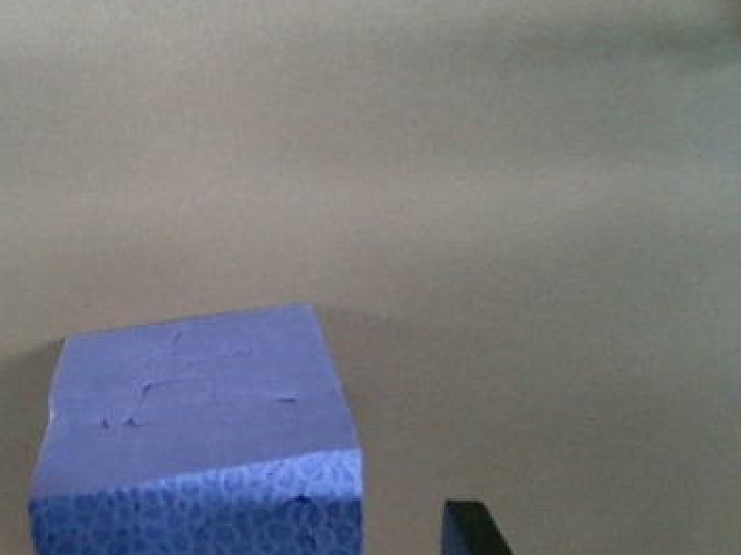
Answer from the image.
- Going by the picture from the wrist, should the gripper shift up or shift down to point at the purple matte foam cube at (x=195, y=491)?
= up
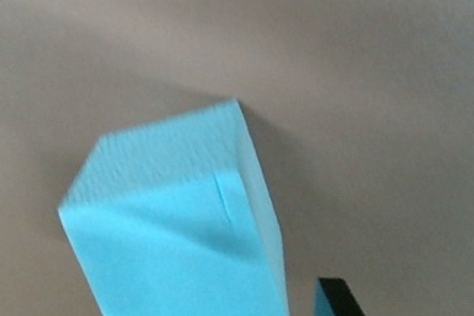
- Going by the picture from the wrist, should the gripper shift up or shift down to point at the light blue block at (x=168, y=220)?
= up
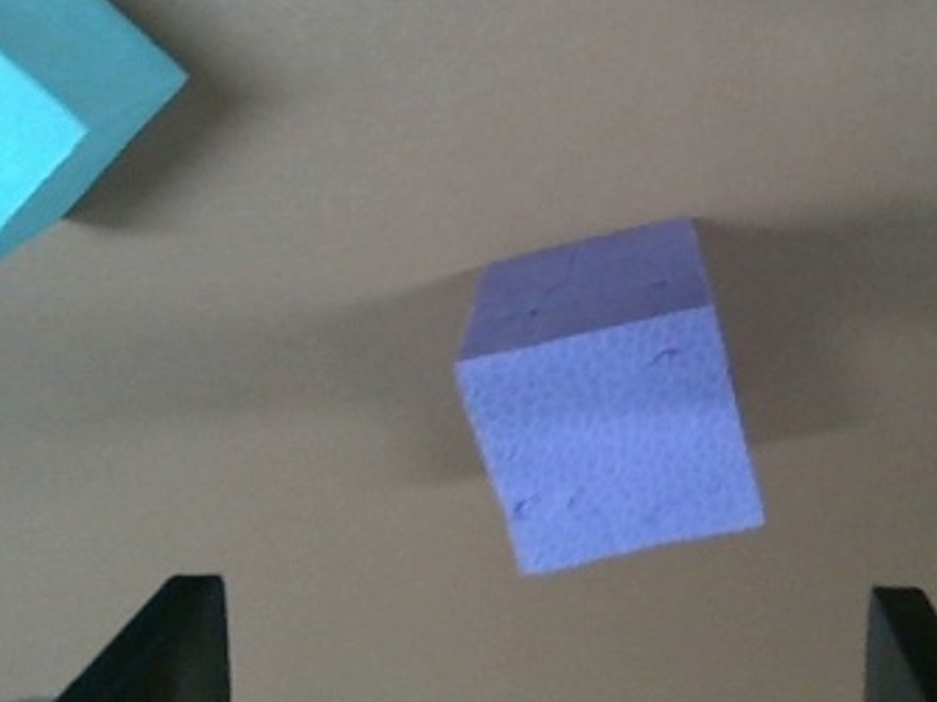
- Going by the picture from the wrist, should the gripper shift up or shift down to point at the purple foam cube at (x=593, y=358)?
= up
